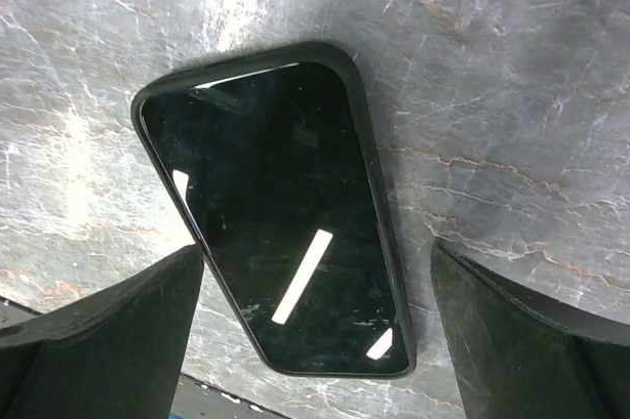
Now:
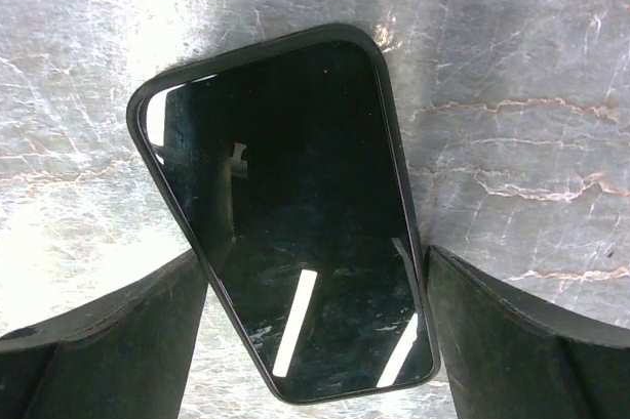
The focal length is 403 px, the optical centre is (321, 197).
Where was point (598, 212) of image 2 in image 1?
[539, 277]
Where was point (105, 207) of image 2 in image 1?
[97, 166]
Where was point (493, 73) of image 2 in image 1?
[449, 130]
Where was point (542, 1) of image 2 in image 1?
[505, 74]
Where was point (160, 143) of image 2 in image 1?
moved
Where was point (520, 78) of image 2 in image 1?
[476, 140]
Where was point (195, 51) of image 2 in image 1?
[180, 55]
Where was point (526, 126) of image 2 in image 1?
[477, 184]
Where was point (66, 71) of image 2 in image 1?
[72, 48]
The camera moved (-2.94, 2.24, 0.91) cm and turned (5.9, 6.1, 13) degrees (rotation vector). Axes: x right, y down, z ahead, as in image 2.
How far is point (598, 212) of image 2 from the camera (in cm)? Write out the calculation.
In image 1: (539, 277)
Lens distortion: small
Corrected for the turn = (539, 277) rotated by (-5.9, -6.1, -13) degrees = (506, 270)
Parallax in x = 506 - 598 = -92 px
Pixels from centre = 506 - 321 = 185 px
Depth = (focal length * move right - pixels from centre * move ahead) / parallax = (403 * (-2.94) - 185 * 0.91) / (-92) = (-1184.82 - 168.35) / (-92) = -1353.17 / (-92) = 14.7 cm
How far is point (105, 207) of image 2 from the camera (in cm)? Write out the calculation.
In image 1: (97, 166)
Lens distortion: small
Corrected for the turn = (97, 166) rotated by (-5.9, -6.1, -13) degrees = (40, 267)
Parallax in x = 40 - 105 = -65 px
Pixels from centre = 40 - 321 = -281 px
Depth = (focal length * move right - pixels from centre * move ahead) / parallax = (403 * (-2.94) - (-281) * 0.91) / (-65) = (-1184.82 - (-255.71)) / (-65) = -929.11 / (-65) = 14.3 cm
